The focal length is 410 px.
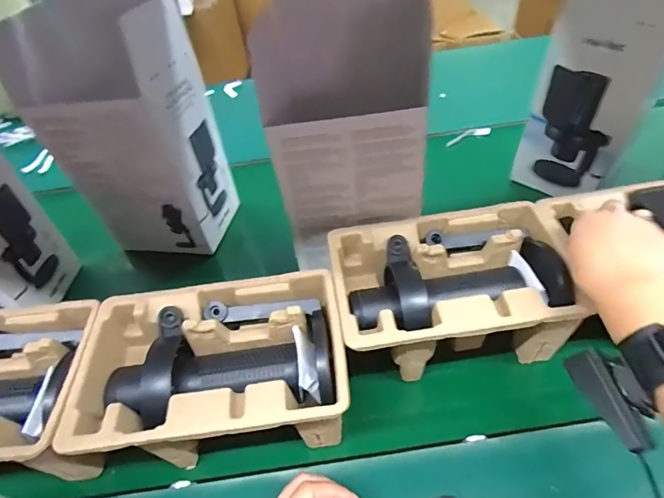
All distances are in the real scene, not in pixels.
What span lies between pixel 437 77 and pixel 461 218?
53.4 centimetres

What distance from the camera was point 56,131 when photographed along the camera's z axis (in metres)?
0.45

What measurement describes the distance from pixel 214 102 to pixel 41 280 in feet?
1.87

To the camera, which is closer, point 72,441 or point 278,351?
point 72,441

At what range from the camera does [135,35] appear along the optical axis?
395 mm

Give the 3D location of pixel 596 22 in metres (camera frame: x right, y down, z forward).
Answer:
(0.281, -0.240, 0.437)

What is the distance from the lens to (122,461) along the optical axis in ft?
1.34

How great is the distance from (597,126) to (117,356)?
0.60 metres

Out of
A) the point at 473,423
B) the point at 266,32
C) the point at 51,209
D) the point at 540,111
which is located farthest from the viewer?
the point at 51,209

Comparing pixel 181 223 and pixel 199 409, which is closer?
pixel 199 409

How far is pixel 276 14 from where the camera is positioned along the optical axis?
0.36 metres

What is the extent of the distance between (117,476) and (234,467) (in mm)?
114

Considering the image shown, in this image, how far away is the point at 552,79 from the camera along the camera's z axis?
0.51m

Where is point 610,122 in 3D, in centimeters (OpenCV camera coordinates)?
(33.3, -15.1, 49.2)

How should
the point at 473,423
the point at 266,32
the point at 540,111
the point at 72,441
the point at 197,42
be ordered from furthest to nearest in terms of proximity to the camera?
the point at 197,42 → the point at 540,111 → the point at 473,423 → the point at 266,32 → the point at 72,441

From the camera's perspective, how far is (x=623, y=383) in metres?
0.29

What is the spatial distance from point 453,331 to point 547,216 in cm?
17.8

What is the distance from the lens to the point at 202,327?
381 millimetres

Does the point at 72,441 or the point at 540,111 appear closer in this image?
the point at 72,441

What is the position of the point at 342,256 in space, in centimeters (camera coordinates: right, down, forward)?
(1.1, 0.8, 44.5)

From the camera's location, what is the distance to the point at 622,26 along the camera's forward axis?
1.397 feet

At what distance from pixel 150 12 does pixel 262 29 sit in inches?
5.78

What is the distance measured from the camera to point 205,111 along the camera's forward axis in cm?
53.2
